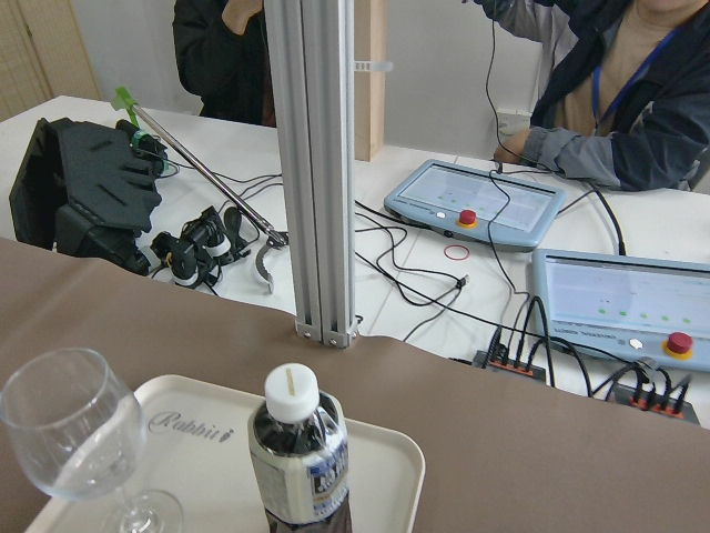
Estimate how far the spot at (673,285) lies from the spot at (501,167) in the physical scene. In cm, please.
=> 45.9
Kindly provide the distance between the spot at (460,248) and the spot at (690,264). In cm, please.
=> 37.0
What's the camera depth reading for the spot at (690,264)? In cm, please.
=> 83.7
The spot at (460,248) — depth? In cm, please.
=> 93.5
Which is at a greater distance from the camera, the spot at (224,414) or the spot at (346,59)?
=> spot at (224,414)
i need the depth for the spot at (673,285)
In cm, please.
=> 79.6
